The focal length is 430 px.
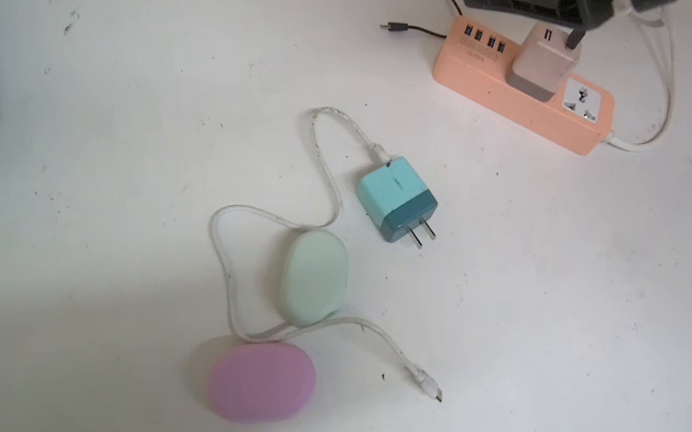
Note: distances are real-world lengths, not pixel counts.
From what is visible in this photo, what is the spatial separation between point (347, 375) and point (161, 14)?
29.3 cm

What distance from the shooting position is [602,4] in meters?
0.199

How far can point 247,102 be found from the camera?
1.124ft

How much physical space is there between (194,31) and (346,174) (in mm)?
160

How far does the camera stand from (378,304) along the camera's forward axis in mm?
293

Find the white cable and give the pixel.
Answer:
[322,142]

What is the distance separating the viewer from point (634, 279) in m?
0.322

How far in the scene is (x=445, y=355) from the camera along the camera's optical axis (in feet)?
0.932

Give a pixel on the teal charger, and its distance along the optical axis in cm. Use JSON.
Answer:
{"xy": [398, 202], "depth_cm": 29.5}

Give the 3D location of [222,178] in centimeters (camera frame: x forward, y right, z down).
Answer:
(31.6, -8.3, -2.3)

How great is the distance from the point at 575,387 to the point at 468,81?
0.787 ft

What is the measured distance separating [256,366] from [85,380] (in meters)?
0.095

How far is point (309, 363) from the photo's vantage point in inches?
10.00

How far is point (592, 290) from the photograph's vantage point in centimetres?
31.4

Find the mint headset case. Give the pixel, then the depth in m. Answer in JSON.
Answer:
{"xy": [313, 277], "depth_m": 0.271}

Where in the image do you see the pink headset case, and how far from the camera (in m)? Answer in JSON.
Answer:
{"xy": [262, 382], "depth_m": 0.245}

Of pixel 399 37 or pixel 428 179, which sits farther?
pixel 399 37

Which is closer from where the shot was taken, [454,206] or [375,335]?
[375,335]

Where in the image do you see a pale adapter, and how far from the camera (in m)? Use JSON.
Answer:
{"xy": [545, 61], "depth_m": 0.309}

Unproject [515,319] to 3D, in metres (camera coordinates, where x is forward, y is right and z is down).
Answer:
(0.299, 0.125, 0.071)

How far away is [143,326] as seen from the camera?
0.273 metres

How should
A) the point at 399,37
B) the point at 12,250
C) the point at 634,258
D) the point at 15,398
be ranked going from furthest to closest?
the point at 399,37
the point at 634,258
the point at 12,250
the point at 15,398
